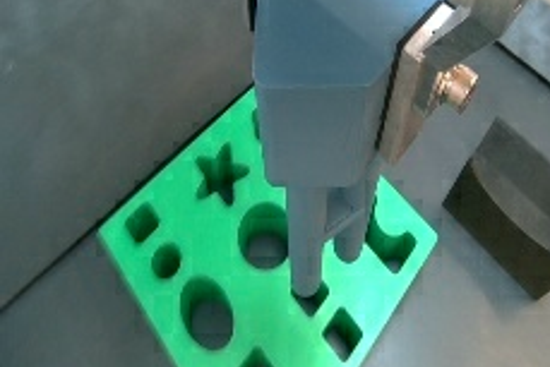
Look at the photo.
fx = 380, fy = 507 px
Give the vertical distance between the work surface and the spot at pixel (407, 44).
Its height is 29.6 centimeters.
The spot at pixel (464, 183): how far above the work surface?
It's 4.6 centimeters up.
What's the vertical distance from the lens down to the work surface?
It's 37.6 centimeters up.
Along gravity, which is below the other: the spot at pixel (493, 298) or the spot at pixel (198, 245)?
The spot at pixel (493, 298) is lower.
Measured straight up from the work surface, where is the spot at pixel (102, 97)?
Its height is 9.5 centimeters.
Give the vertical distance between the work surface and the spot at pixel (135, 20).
Its height is 12.9 centimeters.
